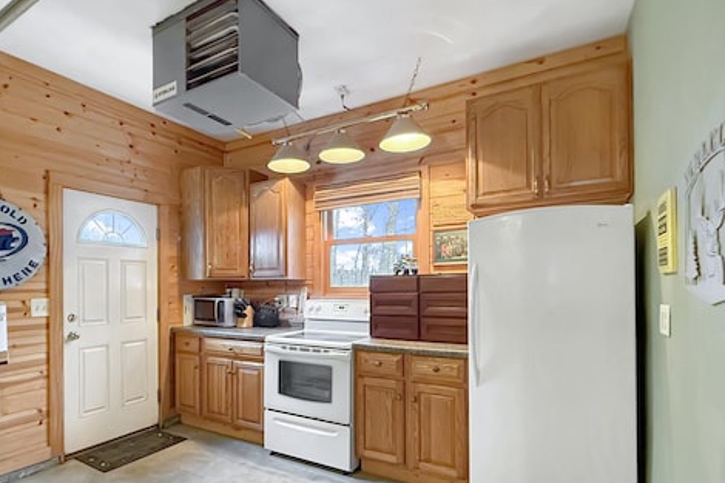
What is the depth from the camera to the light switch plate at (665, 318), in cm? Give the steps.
Edge pixels: (664, 303), (664, 337)
Real size across the view ≈ 13.8 cm
Size in the image = 337 - 303 = 34 px
Focal length ≈ 420 px
Distance from the camera = focal length * real size / size in the image = 420 * 13.8 / 34 = 170.5 cm
